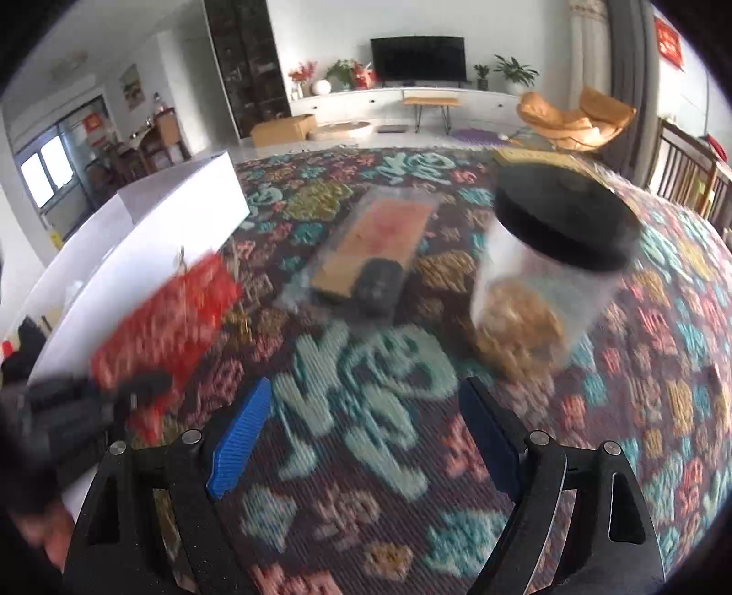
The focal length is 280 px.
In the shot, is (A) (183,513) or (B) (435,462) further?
(B) (435,462)

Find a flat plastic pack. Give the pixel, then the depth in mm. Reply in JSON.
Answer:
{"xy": [379, 242], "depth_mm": 242}

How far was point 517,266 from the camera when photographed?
11.5 cm

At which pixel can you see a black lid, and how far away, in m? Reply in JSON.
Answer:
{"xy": [568, 213], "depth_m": 0.086}

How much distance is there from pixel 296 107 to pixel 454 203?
291.4 centimetres

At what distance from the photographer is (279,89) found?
2242mm

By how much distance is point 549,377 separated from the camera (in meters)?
0.150

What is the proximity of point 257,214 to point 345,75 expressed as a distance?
8.902ft

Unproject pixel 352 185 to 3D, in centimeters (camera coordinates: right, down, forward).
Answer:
(-1.3, -15.5, 35.0)

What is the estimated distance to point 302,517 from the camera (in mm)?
118

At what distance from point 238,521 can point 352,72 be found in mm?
3013

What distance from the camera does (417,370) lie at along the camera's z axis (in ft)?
0.563

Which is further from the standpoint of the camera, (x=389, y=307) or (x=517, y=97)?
(x=517, y=97)

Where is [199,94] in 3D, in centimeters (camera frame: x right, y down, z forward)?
(-218.4, -279.9, 254.8)

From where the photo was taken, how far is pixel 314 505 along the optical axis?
0.403ft

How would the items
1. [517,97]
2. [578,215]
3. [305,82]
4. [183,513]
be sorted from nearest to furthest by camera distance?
[183,513]
[578,215]
[517,97]
[305,82]

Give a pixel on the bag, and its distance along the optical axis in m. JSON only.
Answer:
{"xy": [169, 320], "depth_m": 0.127}

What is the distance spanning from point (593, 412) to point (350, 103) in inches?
113.67

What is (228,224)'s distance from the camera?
12.38 inches

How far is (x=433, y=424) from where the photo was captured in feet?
0.482
